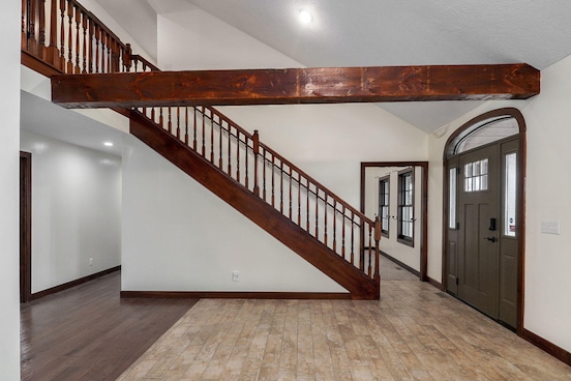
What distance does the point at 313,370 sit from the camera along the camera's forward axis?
2.66 m

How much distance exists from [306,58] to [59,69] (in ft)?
12.4

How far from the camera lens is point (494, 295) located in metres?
3.95

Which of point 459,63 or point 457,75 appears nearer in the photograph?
point 457,75

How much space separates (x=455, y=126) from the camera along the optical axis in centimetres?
485

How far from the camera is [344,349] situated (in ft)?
10.0

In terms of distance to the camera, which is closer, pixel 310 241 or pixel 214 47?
pixel 310 241

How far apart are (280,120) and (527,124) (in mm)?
3626

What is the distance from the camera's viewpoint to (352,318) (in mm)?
3915

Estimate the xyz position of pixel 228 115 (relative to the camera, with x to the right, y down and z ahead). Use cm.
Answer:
(-102, -132, 602)

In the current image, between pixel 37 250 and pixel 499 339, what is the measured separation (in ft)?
19.2

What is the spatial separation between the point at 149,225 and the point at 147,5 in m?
3.89

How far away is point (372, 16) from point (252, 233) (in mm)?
3088

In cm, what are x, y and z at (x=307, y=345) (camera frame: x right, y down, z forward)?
(21, 147, 314)

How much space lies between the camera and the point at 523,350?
121 inches

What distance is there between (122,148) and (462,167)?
4.87 meters

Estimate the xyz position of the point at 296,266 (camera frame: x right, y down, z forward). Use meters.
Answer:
(0.16, 1.09, 4.78)

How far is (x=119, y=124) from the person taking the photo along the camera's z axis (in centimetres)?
447

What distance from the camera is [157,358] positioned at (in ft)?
9.41

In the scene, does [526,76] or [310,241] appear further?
[310,241]

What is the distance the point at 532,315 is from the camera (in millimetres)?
3249

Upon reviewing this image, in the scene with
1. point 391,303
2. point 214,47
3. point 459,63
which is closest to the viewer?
point 459,63

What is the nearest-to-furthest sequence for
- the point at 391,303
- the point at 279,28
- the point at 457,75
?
the point at 457,75 → the point at 391,303 → the point at 279,28
